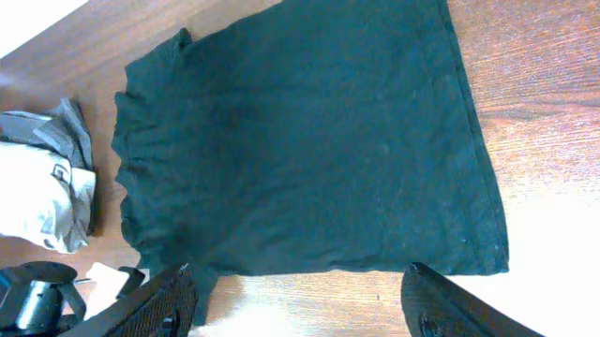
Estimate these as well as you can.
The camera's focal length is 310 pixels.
Along the tool axis, the cloth @ 298,146 sits beyond the tool tip by 30.4 centimeters.
